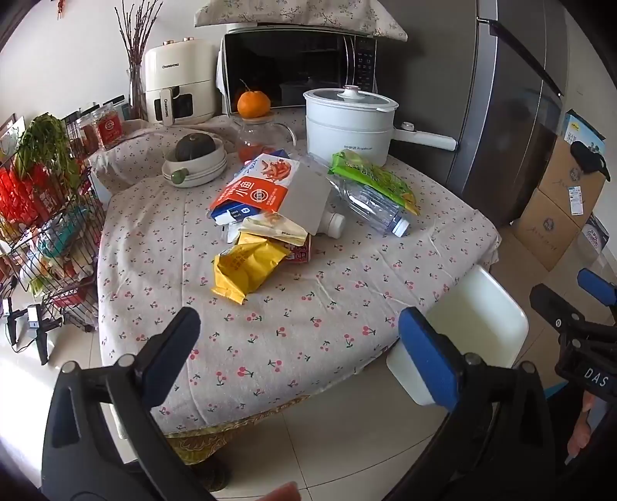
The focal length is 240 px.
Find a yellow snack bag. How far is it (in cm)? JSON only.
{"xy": [246, 265], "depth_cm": 30.5}
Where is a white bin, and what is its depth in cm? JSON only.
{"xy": [470, 328], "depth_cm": 43.5}
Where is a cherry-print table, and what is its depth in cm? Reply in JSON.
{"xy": [308, 320], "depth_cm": 28.1}
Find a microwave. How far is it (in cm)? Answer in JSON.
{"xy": [297, 69], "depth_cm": 52.9}
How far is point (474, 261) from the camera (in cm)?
34.4
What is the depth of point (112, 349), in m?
0.216
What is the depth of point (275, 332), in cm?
26.5
